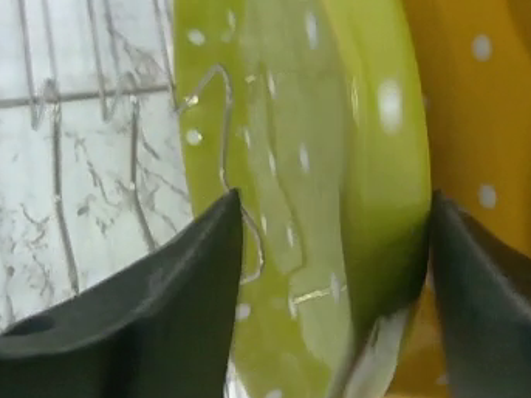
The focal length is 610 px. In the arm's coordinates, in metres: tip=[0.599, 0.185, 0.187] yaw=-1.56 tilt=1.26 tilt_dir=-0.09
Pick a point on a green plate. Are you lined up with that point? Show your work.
Green plate: pixel (313, 333)
Where the gripper would land if lowered straight down: (336, 209)
Offset right in the image ≈ 0.009 m (measured in the arm's xy plane; from this camera angle, the point appears left of the landing spot)
Offset up in the image ≈ -0.026 m
Image right, in the arm's axes = (cos(yaw), sin(yaw)) = (cos(-1.56), sin(-1.56)) = (0.011, -1.000)
Image up, in the arm's axes = (-sin(yaw), cos(yaw)) = (1.000, 0.011)
Move = offset right × image right + offset up × image up = 0.009 × (0.011, -1.000) + (-0.026) × (1.000, 0.011) = (-0.026, -0.009) m
Target = tip + move = (0.599, 0.185) + (-0.026, -0.009) = (0.573, 0.176) m
Length of the move = √((-0.026)² + (-0.009)²) = 0.028 m
Lined up (within 0.02 m)? 0.028 ≥ 0.02, so no
